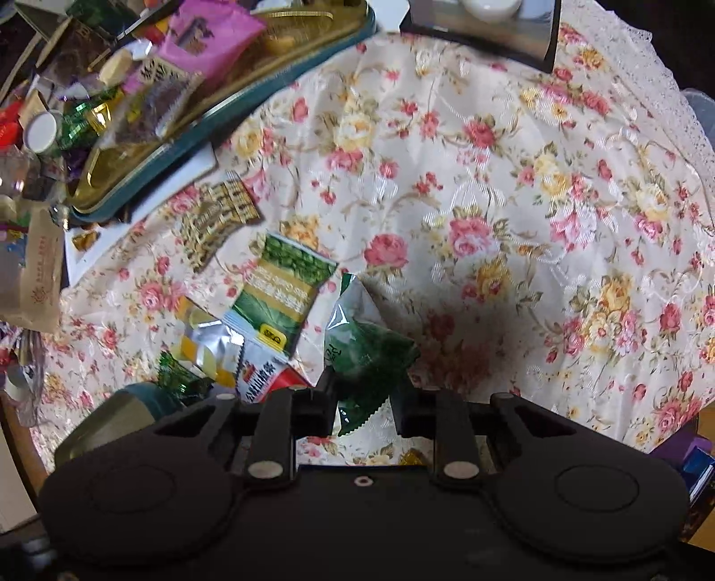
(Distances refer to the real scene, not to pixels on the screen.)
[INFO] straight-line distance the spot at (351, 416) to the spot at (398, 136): 17.2 centimeters
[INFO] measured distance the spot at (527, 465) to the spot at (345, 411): 9.6 centimeters
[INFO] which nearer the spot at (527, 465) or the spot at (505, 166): the spot at (527, 465)
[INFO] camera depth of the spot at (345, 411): 13.8 centimeters
